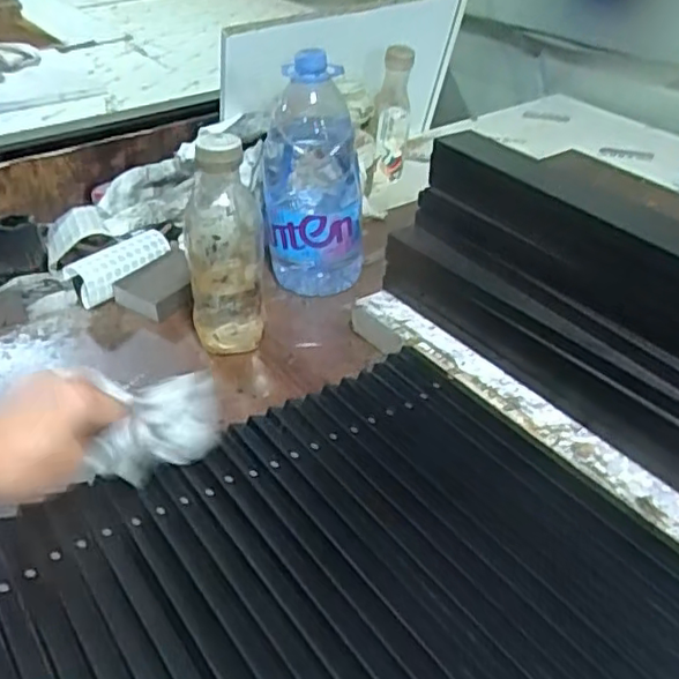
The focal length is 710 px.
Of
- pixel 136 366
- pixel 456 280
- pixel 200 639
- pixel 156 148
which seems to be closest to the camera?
pixel 200 639

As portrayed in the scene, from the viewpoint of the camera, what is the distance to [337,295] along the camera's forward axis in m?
0.787

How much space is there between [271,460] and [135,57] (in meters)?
1.316

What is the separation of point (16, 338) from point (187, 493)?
0.339 meters

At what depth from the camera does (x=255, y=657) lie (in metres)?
0.417

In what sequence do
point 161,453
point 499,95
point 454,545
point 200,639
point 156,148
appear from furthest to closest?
1. point 499,95
2. point 156,148
3. point 161,453
4. point 454,545
5. point 200,639

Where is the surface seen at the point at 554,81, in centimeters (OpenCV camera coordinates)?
(39.5, -47.3, 130.6)

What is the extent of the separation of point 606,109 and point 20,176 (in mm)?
927

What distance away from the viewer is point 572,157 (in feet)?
3.522

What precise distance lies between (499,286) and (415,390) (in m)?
0.114

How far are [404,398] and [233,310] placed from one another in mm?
191

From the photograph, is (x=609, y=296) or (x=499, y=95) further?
(x=499, y=95)

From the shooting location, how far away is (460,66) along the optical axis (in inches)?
55.34

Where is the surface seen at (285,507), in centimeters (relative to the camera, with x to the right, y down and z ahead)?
(-3.8, 11.8, 50.2)

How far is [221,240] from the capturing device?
0.629 m

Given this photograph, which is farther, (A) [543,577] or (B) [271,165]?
(B) [271,165]

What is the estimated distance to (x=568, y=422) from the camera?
0.567 metres

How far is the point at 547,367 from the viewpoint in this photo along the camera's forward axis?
59.0 centimetres

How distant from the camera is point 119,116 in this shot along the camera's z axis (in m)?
1.351

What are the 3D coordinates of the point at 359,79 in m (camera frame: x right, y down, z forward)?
(0.028, -0.355, 0.970)

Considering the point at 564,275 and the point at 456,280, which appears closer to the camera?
the point at 564,275

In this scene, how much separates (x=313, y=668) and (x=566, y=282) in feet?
1.052

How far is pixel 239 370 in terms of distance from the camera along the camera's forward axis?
697mm
